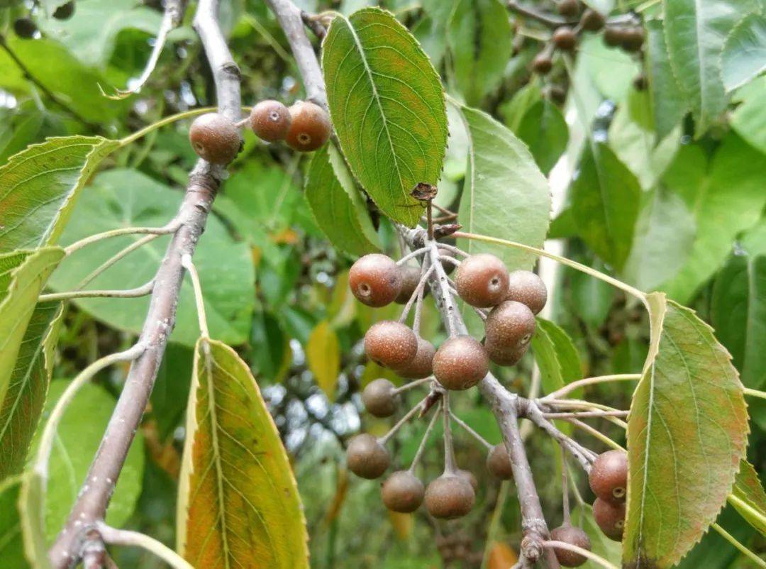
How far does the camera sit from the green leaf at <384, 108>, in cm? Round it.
roughly 28 cm
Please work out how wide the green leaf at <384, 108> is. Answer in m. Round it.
roughly 0.03 m
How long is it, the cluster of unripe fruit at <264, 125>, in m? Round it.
roughly 0.04 m
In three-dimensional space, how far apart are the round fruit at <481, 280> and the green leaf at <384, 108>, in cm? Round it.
roughly 6 cm
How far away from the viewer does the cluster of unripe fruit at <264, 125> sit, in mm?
roughly 289 mm
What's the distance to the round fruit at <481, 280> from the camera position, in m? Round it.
roughly 0.25 m
